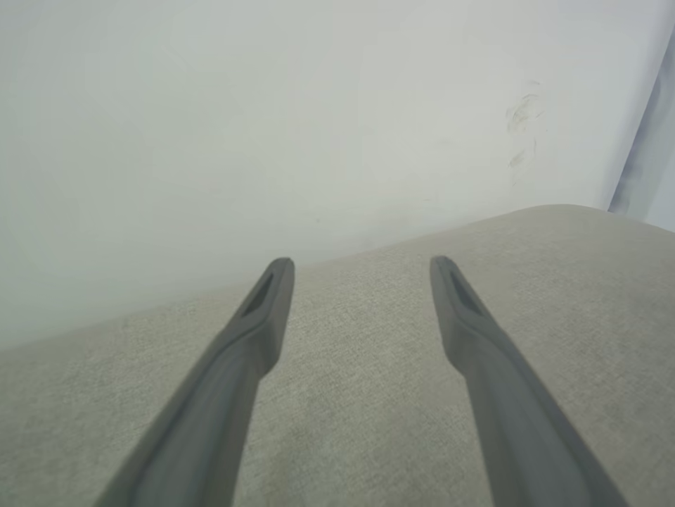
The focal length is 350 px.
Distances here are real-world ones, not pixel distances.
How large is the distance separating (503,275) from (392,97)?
1.073 ft

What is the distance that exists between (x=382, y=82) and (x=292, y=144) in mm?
159

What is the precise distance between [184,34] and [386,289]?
33.9cm

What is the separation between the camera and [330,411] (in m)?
0.19

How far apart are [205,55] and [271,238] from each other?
0.776 ft

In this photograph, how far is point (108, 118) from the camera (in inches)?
14.64

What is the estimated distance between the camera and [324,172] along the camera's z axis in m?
0.50

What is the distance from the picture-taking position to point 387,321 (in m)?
0.25

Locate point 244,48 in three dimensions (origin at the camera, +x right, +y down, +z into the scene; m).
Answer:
(-0.106, -0.234, 0.395)

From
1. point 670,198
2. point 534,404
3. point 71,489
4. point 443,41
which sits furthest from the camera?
point 670,198

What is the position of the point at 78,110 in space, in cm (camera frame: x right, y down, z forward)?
(-25.8, -14.3, 35.8)

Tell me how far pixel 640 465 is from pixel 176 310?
0.31m

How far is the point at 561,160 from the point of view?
0.74 meters

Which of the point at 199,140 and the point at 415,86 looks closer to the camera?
the point at 199,140

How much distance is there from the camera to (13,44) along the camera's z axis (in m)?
0.32

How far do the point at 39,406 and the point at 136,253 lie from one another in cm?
26.2

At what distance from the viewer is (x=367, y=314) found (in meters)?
0.26

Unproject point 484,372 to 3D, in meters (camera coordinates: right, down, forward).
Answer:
(0.030, 0.024, 0.067)

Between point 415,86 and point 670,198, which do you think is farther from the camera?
point 670,198

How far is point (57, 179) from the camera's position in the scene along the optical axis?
1.234 ft

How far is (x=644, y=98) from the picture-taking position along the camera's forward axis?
2.562 ft

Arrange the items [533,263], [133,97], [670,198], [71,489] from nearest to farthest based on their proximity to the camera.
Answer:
[71,489], [533,263], [133,97], [670,198]

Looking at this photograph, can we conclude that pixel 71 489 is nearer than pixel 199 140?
Yes
